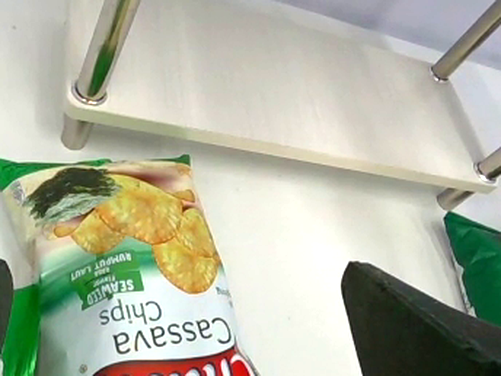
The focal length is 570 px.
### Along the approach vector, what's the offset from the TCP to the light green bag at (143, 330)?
About 9.1 centimeters, forward only.

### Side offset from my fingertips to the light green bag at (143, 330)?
Looks like 2.7 centimeters to the left.

